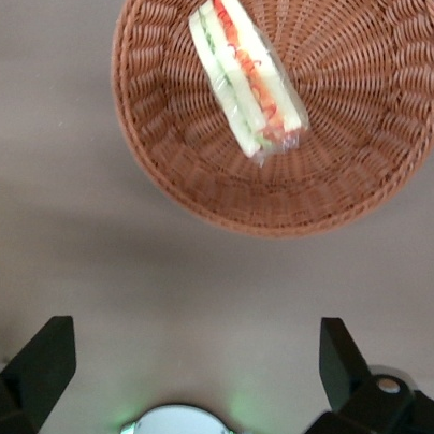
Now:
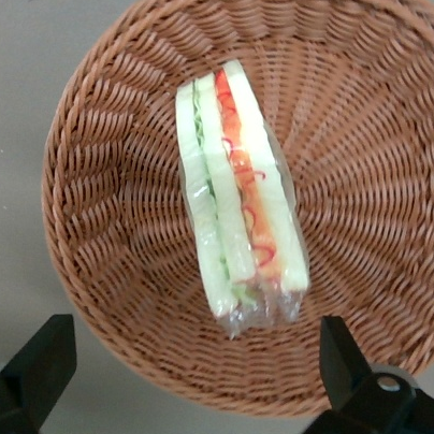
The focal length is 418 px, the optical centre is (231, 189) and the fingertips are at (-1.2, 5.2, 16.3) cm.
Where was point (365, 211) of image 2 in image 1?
[348, 72]
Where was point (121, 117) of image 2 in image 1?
[155, 50]
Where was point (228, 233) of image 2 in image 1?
[244, 104]
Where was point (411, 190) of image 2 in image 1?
[381, 46]
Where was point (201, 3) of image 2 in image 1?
out of view
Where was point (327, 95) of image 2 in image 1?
out of view
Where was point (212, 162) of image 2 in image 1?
[224, 63]
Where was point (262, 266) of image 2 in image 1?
[270, 119]
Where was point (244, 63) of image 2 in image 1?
out of view
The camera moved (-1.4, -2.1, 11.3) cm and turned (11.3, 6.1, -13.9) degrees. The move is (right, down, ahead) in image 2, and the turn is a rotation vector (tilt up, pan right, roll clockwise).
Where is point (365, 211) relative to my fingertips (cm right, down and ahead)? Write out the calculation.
In image 1: (348, 72)
Lens distortion: small
Corrected for the turn = (348, 72) rotated by (-11.3, -6.1, 13.9) degrees = (312, 183)
Shift in x = 312 - 365 = -53 px
Pixels from centre = 312 - 231 = 81 px
Depth = (focal length · move right - pixels from centre · move ahead) / shift = (418 · (-1.4) - 81 · 11.3) / (-53) = (-585.2 - 915.3) / (-53) = -1500.5 / (-53) = 28.3 cm
Right of the camera = (x - centre x) · depth / focal length = (365 - 231) · 28.3 / 418 = 9.1 cm
Down from the camera = (y - centre y) · depth / focal length = (211 - 189) · 28.3 / 418 = 1.5 cm
Offset = (right, down, depth) - fingertips = (9.1, 1.5, 28.3) - (-1.2, 5.2, 16.3) = (10.3, -3.7, 12.0) cm
If I closed now, would that point be between the fingertips? no
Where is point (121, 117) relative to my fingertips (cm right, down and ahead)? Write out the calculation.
In image 1: (155, 50)
Lens distortion: small
Corrected for the turn = (155, 50) rotated by (-11.3, -6.1, 13.9) degrees = (138, 116)
Shift in x = 138 - 121 = 17 px
Pixels from centre = 138 - 231 = -93 px
Depth = (focal length · move right - pixels from centre · move ahead) / shift = (418 · (-1.4) - (-93) · 11.3) / 17 = (-585.2 - (-1050.9)) / 17 = 465.7 / 17 = 27.4 cm
Right of the camera = (x - centre x) · depth / focal length = (121 - 231) · 27.4 / 418 = -7.2 cm
Down from the camera = (y - centre y) · depth / focal length = (117 - 189) · 27.4 / 418 = -4.7 cm
Offset = (right, down, depth) - fingertips = (-7.2, -4.7, 27.4) - (-1.2, 5.2, 16.3) = (-6.0, -9.9, 11.1) cm
If I closed now, would that point be between the fingertips? no
